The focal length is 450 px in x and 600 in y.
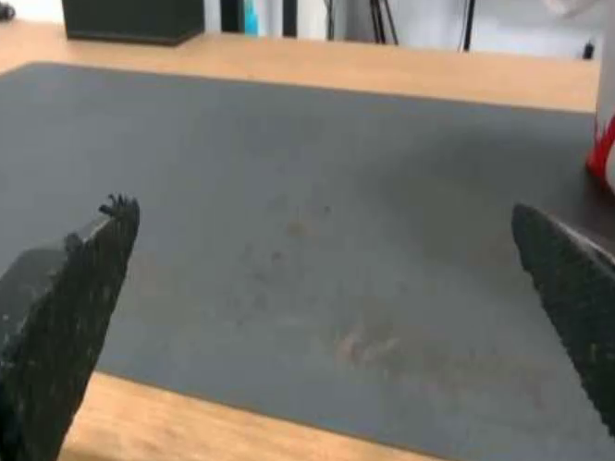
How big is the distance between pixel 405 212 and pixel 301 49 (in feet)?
1.387

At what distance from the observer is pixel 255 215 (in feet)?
1.033

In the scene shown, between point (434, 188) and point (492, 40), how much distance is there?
2691mm

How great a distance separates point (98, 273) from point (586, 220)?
1.073 ft

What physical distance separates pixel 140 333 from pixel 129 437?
0.050m

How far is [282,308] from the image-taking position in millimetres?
247

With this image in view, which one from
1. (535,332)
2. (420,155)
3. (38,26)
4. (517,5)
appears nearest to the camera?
(535,332)

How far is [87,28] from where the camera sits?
70.3cm

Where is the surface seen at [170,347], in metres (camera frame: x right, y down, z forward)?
(-0.069, 0.044, 0.224)

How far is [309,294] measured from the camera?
0.257 metres

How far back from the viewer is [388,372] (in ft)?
0.712

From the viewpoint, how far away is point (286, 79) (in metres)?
0.561

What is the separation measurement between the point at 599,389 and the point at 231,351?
16.2cm

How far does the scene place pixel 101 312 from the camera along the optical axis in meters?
0.101

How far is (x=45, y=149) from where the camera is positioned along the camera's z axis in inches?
15.26

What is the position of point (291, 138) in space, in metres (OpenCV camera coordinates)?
(-0.015, -0.065, 0.416)

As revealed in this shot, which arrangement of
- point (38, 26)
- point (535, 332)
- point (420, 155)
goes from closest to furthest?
point (535, 332)
point (420, 155)
point (38, 26)

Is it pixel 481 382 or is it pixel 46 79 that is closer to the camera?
pixel 481 382

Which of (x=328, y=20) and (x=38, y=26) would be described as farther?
(x=328, y=20)

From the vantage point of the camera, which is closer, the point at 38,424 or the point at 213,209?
the point at 38,424

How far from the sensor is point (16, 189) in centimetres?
33.4

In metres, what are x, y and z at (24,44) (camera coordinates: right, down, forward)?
(-0.451, -0.222, 0.688)
